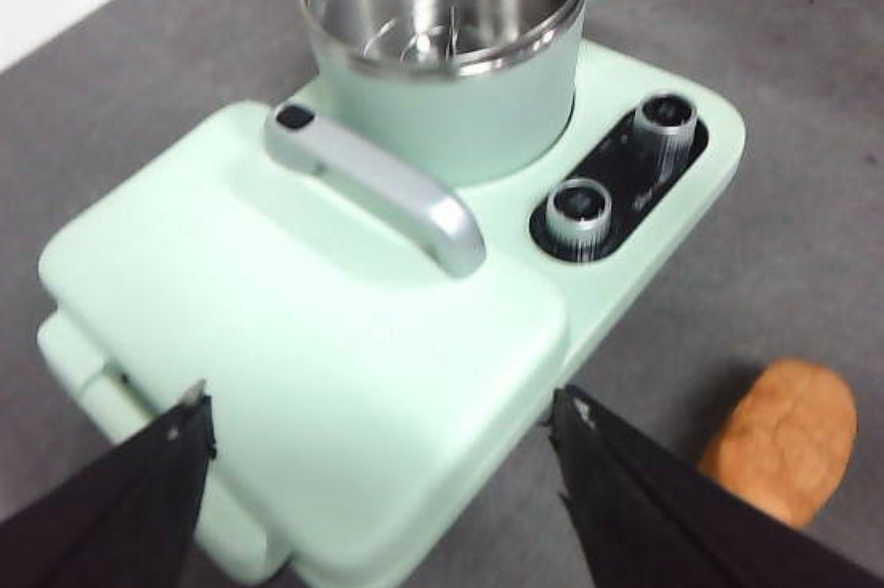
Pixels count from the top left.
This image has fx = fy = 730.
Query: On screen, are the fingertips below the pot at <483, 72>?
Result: Yes.
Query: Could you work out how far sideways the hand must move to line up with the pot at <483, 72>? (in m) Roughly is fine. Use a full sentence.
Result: Lining my fingers up with the pot at <483, 72> takes a sideways move of 0.05m to the right.
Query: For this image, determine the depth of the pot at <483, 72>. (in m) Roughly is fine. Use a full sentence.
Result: Seen from the camera, the pot at <483, 72> lies at a depth of 0.36m.
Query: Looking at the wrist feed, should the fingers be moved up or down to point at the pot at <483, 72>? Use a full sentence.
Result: To be aimed dead at the pot at <483, 72>, I should move in my camera view up.
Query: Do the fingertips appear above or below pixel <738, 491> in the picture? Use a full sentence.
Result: The fingertips appear above pixel <738, 491> in the picture.
